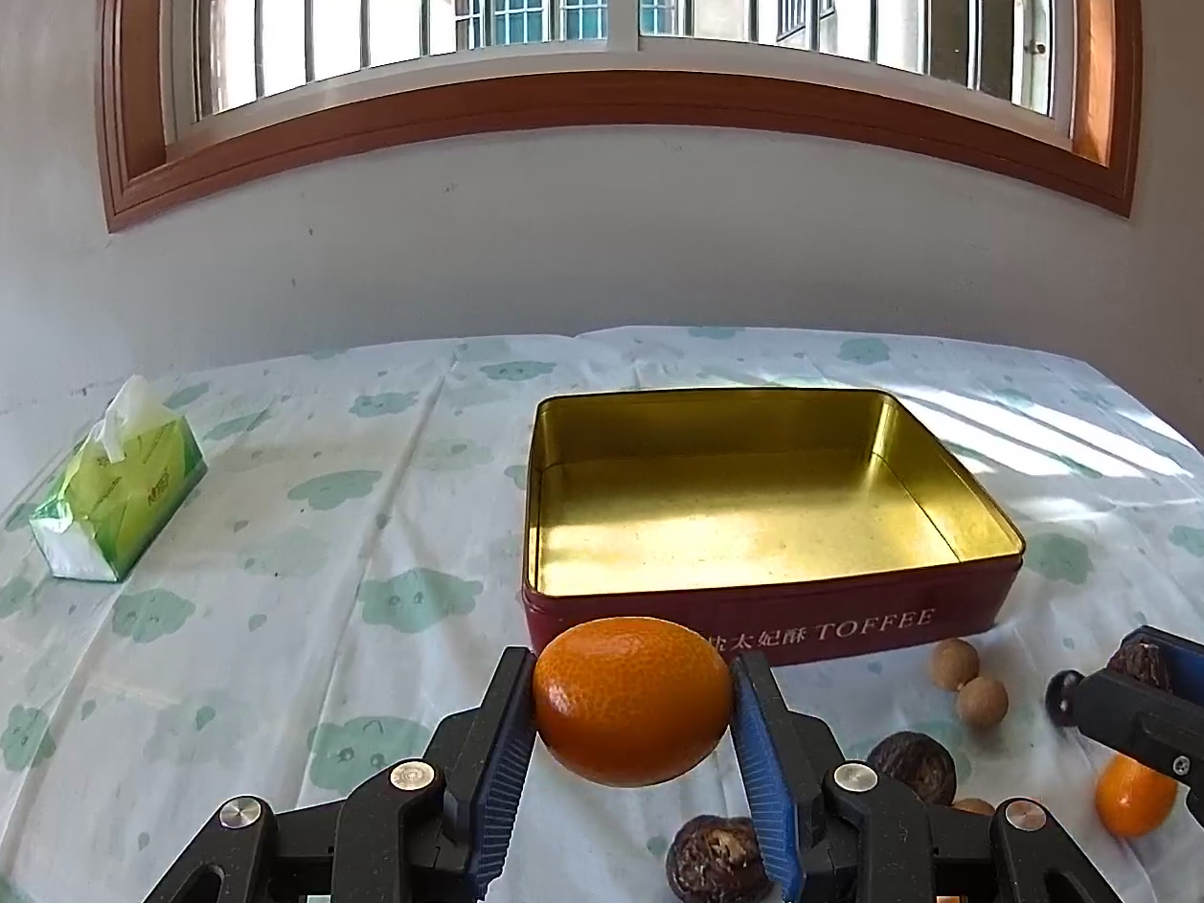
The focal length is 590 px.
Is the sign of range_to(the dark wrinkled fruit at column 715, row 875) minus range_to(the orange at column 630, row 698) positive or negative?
positive

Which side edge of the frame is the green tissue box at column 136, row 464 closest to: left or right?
left

